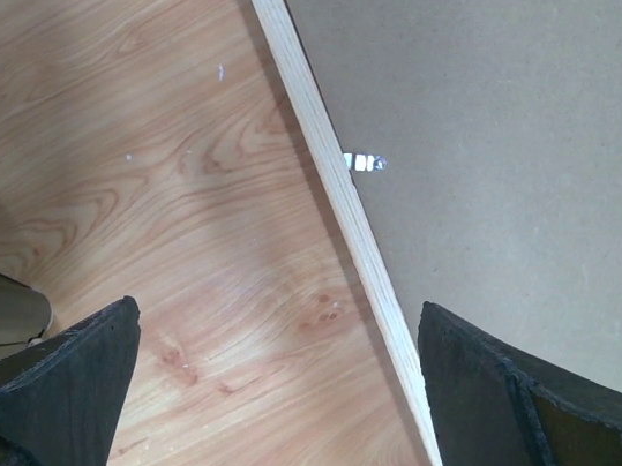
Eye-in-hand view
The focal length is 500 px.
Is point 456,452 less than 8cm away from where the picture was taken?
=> no
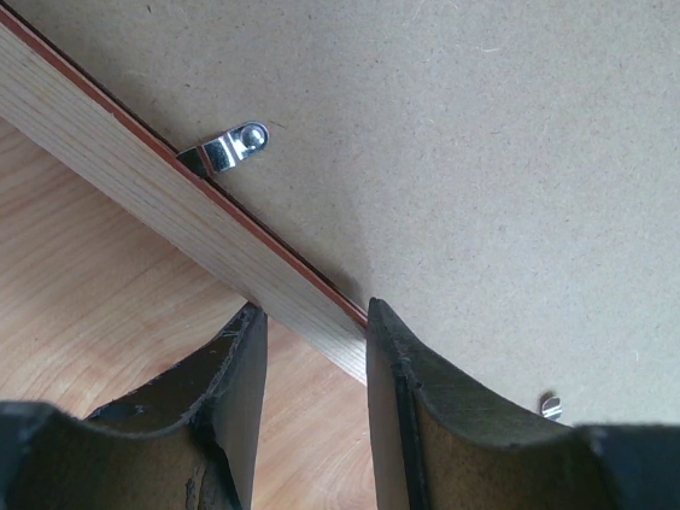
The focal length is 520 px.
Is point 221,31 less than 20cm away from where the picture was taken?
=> yes
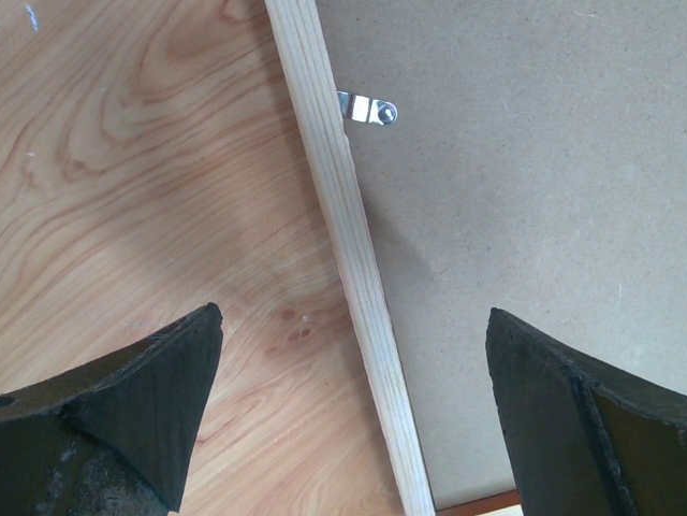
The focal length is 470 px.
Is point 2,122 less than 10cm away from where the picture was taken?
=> no
